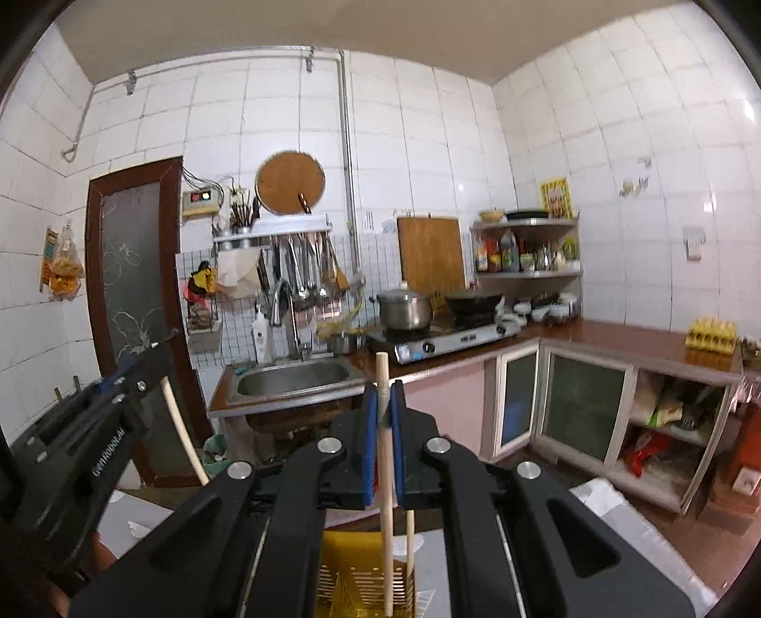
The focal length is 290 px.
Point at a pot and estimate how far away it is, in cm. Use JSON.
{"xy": [405, 310], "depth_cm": 124.7}
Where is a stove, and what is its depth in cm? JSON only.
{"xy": [450, 333], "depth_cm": 125.0}
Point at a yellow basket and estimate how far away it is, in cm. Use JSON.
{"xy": [360, 554], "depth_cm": 19.7}
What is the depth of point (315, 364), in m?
1.291
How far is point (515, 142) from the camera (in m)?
1.845
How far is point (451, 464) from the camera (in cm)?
7.0
